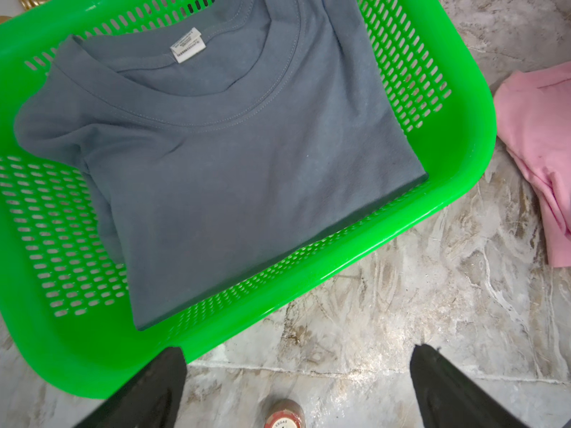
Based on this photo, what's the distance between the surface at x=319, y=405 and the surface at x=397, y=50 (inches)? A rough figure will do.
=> 13 inches
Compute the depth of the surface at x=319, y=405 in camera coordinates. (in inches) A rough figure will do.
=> 9 inches
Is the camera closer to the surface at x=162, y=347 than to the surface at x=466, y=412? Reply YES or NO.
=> NO
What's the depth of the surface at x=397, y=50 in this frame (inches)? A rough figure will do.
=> 8 inches
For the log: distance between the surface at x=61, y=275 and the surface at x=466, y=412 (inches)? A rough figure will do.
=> 10 inches
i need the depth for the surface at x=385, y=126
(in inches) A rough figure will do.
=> 8 inches
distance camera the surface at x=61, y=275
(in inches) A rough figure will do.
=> 8 inches
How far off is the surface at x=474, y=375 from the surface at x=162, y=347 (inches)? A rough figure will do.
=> 12 inches
